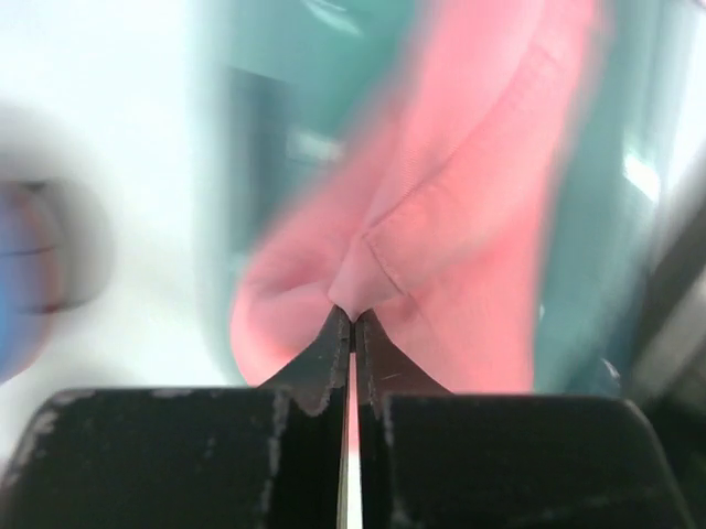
Q1. Tell me the distance from the viewpoint to point (121, 256). Give it in m.
A1. 0.443m

Q2. how far away is the point at pixel (452, 187) from the camera in this shot
Give it in m.
A2. 0.222m

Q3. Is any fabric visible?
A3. Yes, a pink piece.

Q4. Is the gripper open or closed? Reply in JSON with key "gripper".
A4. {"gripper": "closed"}

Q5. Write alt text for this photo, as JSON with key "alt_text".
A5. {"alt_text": "Blurry wrist-camera view of dark gripper jaws at a piece of pink fabric lying over a glossy teal surface"}

